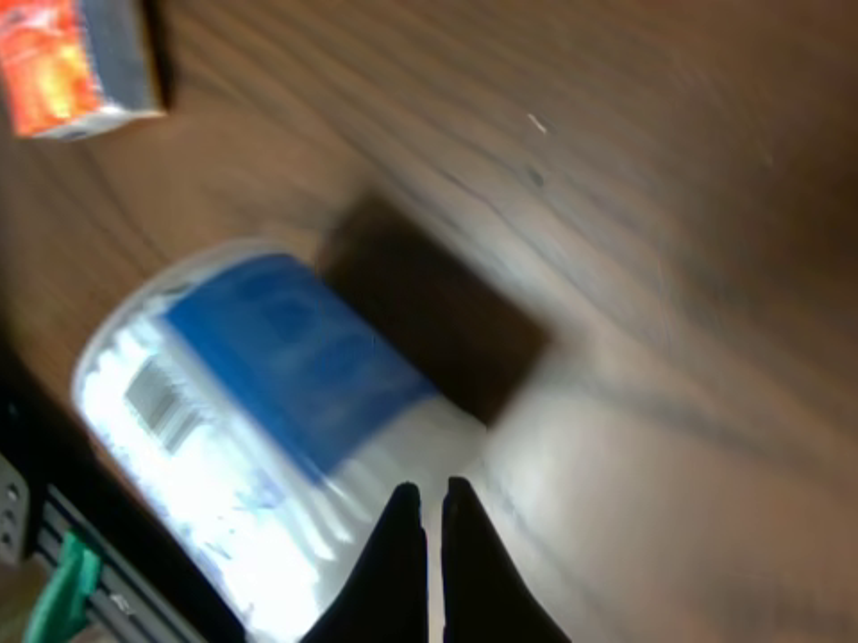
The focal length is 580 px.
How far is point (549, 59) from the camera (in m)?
0.145
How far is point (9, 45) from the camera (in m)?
0.192
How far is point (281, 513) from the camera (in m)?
0.128
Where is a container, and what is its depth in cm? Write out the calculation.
Position in the image: (263, 417)
Opposite edges: (163, 520), (360, 318)
Span in the image = √((360 − 163)² + (520 − 318)²) = 282 px
Real span ≈ 7.0 cm
Distance = focal length × real span / span in the image = 580 × 7.0 / 282 = 14.4 cm
